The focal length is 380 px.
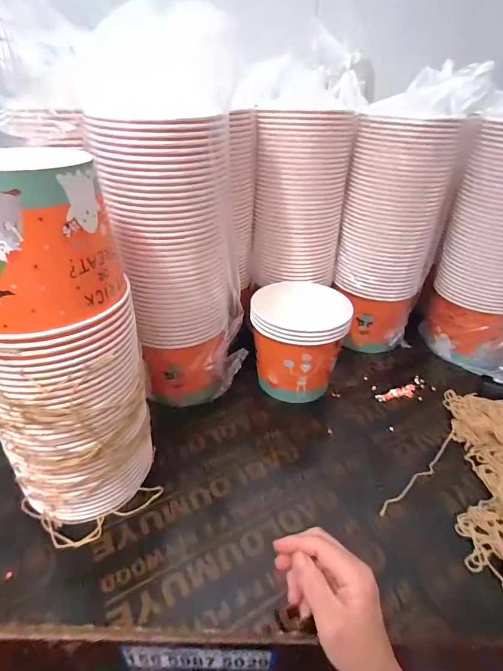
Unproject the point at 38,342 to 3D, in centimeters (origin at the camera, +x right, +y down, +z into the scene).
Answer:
(-19.0, 0.6, 33.7)

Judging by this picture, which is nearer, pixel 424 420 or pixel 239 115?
pixel 239 115

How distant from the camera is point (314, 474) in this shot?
53.4cm

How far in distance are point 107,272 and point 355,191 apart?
46.9cm

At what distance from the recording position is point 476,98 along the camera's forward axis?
1.774 feet

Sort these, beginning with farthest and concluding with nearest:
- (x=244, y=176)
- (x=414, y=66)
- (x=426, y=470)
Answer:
(x=414, y=66) > (x=244, y=176) > (x=426, y=470)

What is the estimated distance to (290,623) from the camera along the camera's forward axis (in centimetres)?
39.3

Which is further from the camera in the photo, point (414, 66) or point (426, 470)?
point (414, 66)

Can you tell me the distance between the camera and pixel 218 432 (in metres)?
0.590

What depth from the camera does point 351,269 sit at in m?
0.693

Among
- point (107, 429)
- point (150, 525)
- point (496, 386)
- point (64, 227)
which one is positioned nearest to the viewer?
point (64, 227)

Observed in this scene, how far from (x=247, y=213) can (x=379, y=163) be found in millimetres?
232

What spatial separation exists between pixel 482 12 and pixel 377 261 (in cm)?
49.1

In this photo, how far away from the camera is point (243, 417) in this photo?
617mm

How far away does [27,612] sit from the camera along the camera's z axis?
0.396 m

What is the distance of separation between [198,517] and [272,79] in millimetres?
769

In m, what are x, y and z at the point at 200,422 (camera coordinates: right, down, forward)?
(-0.081, 0.136, 0.605)

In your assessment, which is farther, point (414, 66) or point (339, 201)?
point (414, 66)

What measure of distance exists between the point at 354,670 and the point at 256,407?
36.2cm

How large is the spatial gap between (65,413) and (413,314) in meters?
0.654

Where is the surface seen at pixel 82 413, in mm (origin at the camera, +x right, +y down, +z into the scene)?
(-170, 77, 382)

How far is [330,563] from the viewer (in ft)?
1.135

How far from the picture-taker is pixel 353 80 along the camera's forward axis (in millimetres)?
730
